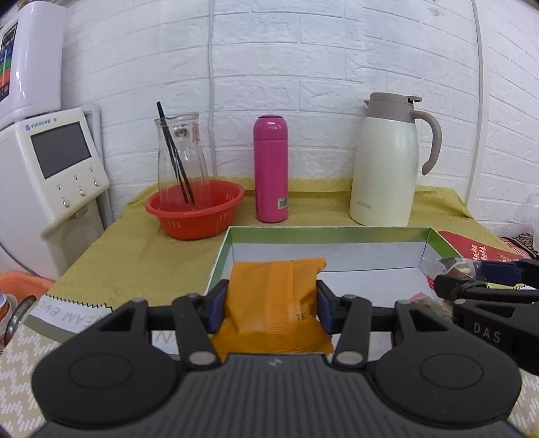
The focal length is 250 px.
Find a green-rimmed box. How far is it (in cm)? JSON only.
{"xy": [327, 231], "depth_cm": 30.5}
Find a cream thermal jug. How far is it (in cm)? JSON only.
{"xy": [387, 165], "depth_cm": 41.0}
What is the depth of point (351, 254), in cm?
32.0
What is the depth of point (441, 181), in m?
0.54
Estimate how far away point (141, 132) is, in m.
0.48
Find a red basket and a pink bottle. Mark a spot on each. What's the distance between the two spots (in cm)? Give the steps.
Red basket: pixel (195, 212), depth ≈ 36.4 cm
Pink bottle: pixel (271, 168), depth ≈ 44.3 cm
Offset in the image plane ≈ 13.8 cm
Depth offset = 44.3 - 36.4 = 7.9 cm
Total distance = √(offset in the image plane² + depth offset²) = √(13.8² + 7.9²) = 15.9 cm
